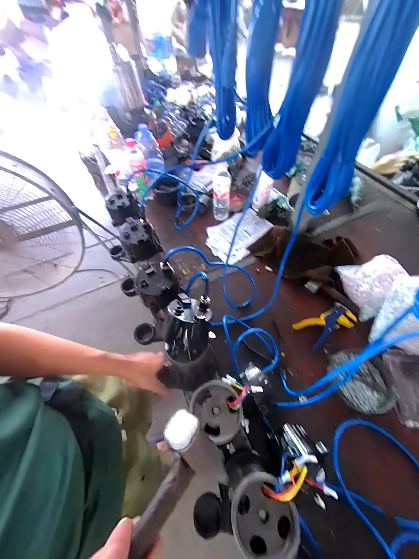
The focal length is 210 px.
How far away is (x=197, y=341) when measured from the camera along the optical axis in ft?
1.260

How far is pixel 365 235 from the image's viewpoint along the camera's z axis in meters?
0.808

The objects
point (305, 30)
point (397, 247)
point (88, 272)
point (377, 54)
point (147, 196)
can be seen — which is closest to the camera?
point (377, 54)

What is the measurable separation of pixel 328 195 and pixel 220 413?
0.413 metres

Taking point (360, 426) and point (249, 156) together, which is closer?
point (360, 426)

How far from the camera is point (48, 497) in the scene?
0.792 ft

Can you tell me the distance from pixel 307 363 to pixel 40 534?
0.571 meters

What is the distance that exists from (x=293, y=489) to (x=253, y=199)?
87.6 centimetres

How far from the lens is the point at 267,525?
0.296 m

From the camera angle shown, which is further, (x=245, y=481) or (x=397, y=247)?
(x=397, y=247)

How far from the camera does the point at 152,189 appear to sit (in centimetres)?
92.0

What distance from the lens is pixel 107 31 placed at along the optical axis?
3.711 ft

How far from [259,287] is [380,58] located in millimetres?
558

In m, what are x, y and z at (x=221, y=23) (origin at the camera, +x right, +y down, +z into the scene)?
(0.023, -0.503, 0.413)

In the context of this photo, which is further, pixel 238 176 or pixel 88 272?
pixel 88 272

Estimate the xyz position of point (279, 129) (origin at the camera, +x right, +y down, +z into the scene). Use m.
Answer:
(0.127, -0.271, 0.377)

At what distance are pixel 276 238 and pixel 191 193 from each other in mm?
420

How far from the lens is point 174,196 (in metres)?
0.891

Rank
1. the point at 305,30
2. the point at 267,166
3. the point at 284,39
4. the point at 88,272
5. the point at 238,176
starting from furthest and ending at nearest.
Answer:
the point at 88,272 → the point at 238,176 → the point at 284,39 → the point at 267,166 → the point at 305,30

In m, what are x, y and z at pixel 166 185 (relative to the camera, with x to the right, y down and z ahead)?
(-0.187, -0.407, 0.909)

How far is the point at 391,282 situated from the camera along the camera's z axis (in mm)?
625

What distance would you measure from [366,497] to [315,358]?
0.891ft

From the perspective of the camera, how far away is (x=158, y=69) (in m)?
0.796
